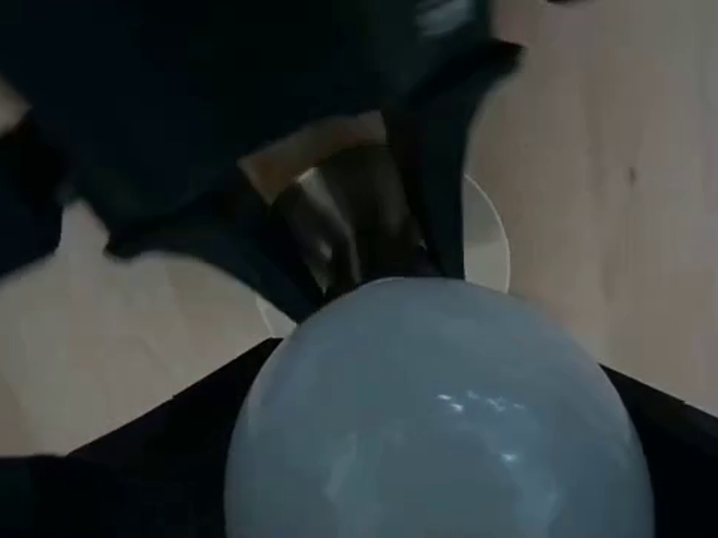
Ranking the spot at pixel (15,196) and the spot at pixel (563,278) by depth, the farther comes out as the spot at pixel (563,278).
Along the camera's viewing axis, the spot at pixel (585,50) is 174 mm out.
In camera coordinates, the spot at pixel (702,362) has a depth of 210 mm.
